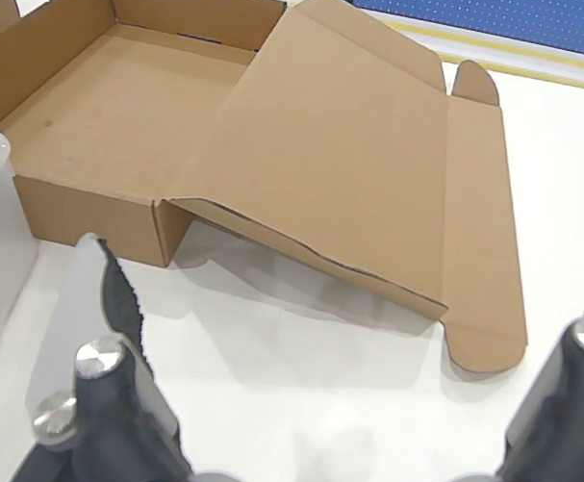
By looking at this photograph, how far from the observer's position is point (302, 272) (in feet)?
1.133

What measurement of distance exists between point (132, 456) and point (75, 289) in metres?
0.043

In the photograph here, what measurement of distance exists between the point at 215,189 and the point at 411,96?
0.267m

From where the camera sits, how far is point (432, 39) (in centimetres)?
228.2

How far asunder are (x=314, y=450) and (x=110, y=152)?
29.7cm

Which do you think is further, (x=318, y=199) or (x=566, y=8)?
(x=566, y=8)

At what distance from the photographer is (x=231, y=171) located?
0.315 meters

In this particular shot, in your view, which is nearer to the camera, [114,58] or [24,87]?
[24,87]

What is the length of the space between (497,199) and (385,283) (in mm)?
196

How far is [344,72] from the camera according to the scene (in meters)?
0.443

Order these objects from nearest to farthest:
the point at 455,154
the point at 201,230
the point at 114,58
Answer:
the point at 201,230
the point at 455,154
the point at 114,58

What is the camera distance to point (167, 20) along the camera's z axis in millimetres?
540

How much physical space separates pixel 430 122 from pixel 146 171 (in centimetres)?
27.3

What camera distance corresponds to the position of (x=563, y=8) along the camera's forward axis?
2.066 m

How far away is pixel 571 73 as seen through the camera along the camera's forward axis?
2.203 meters

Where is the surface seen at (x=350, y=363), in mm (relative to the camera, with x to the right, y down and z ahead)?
(39, 80, 302)

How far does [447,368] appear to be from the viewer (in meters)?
0.301

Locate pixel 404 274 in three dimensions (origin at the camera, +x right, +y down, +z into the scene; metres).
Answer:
(0.076, 0.023, 0.303)

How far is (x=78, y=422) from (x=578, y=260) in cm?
40.0

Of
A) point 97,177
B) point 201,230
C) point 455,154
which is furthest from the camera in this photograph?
point 455,154

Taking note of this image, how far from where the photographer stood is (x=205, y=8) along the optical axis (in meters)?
0.518

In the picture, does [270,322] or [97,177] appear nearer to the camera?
[270,322]

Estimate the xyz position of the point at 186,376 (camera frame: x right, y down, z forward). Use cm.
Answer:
(-6.3, 8.2, 29.3)
